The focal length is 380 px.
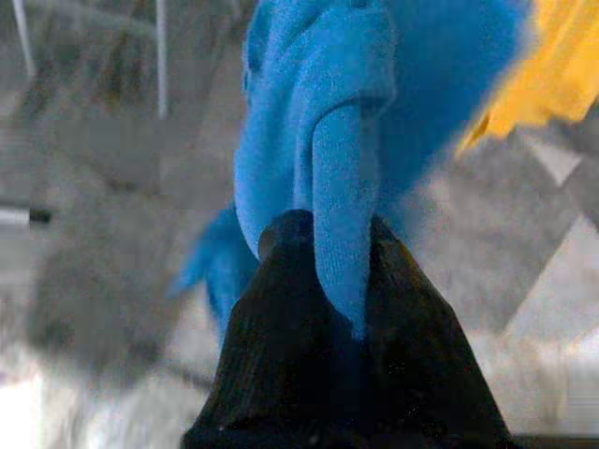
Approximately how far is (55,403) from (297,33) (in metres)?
0.761

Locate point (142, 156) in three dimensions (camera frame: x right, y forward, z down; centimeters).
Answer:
(-35.9, 86.0, -14.4)

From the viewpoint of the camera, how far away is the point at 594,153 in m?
0.808

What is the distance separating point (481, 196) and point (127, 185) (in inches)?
29.52

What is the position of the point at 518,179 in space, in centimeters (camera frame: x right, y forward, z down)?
(45.3, 78.2, -8.4)

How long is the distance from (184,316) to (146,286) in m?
0.098

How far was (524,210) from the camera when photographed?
749mm

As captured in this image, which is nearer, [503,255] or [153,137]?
[503,255]

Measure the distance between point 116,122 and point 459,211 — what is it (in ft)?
2.628

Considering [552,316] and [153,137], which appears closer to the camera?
[552,316]

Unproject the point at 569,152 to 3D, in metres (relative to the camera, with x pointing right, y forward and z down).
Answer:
(0.582, 0.813, -0.146)

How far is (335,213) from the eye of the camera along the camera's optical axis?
2.50 inches

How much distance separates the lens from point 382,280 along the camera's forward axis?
0.062 m

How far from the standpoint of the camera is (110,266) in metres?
0.730

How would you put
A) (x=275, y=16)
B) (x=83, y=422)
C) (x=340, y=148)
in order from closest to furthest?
(x=340, y=148) < (x=275, y=16) < (x=83, y=422)

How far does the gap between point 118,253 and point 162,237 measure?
89 millimetres

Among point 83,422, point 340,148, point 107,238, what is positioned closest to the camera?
point 340,148

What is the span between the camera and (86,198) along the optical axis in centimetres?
81.8

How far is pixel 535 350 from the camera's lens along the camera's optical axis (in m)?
0.657

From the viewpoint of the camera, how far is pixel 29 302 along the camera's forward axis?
699 millimetres

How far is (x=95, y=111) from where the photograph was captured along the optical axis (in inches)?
36.08

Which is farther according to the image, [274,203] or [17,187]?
[17,187]

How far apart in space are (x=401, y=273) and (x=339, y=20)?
0.059m
